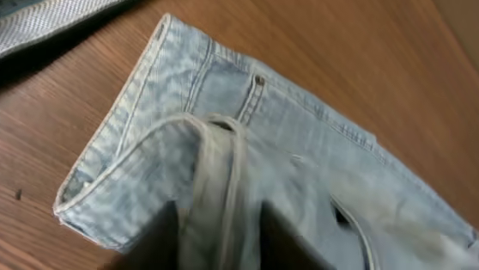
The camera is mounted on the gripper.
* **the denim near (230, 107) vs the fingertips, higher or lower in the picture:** higher
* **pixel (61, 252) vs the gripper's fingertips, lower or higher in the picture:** lower
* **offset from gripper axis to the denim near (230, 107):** 0.8 cm right, 2.5 cm down
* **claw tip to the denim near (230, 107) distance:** 14.5 cm
